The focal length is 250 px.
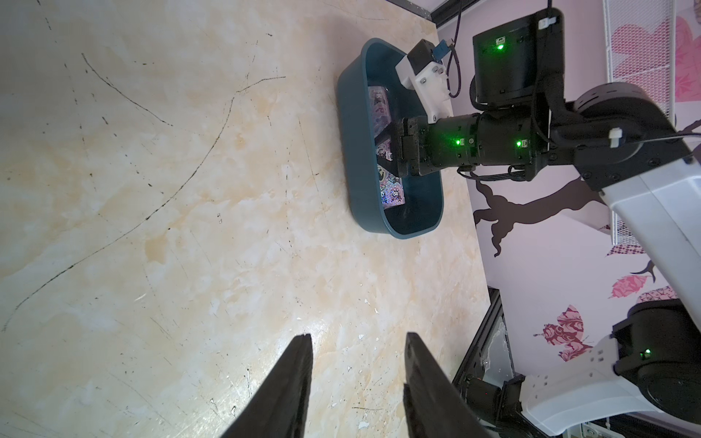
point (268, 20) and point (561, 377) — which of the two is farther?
point (561, 377)

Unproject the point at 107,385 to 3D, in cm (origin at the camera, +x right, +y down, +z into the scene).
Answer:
(-16.5, 11.1, 16.5)

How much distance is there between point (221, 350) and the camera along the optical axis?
0.214 metres

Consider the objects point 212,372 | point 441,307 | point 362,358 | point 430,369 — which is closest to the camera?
point 430,369

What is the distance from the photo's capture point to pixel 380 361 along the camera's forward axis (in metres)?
0.358

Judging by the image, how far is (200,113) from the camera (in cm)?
21.9

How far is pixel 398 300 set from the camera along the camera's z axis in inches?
15.79

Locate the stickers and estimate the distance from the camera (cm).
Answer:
(379, 110), 38.9 cm

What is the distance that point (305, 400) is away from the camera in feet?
0.299

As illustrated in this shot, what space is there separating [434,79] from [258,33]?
0.680ft

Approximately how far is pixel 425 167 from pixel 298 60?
0.649 feet

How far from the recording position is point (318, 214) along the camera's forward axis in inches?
11.79

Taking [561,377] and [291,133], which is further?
[561,377]

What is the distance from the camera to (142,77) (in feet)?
0.631

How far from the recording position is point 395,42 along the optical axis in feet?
1.492

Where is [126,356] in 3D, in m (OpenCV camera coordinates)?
(-0.160, 0.097, 0.172)

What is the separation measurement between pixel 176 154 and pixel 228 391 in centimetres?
19.7

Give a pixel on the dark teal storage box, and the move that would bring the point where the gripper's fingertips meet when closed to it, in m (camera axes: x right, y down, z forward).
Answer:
[356, 152], offset (0.004, -0.119, 0.212)

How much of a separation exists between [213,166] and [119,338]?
13.6 cm
